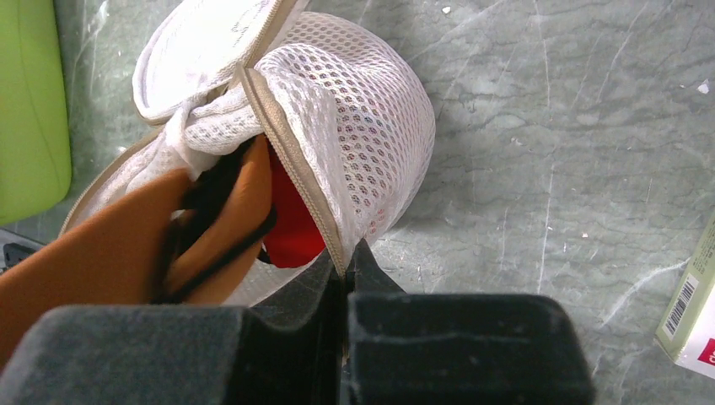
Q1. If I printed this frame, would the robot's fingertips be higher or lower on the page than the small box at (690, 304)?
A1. Higher.

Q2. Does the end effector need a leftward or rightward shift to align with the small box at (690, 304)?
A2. Right.

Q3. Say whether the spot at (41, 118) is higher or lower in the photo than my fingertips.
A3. Higher.

